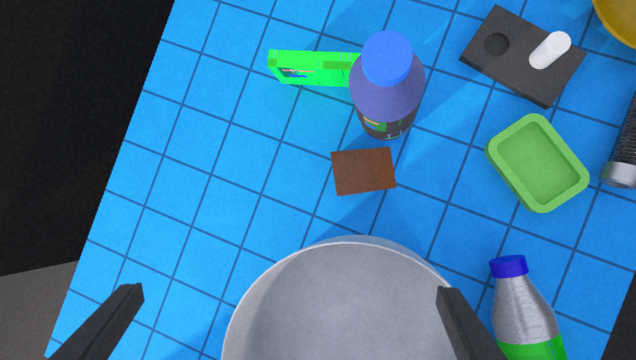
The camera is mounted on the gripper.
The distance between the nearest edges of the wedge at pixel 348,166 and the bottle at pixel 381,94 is 0.006m.
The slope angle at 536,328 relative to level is 6 degrees.
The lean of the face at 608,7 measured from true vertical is 62 degrees.
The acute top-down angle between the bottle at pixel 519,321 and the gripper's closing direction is 76 degrees.
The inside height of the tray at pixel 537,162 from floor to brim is 0.008m.
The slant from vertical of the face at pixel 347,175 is 56 degrees.
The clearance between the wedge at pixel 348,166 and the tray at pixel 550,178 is 0.087m.
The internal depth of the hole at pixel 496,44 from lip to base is 0.007m.
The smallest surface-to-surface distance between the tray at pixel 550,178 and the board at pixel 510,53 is 0.011m.
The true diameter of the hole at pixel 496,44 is 0.023m.
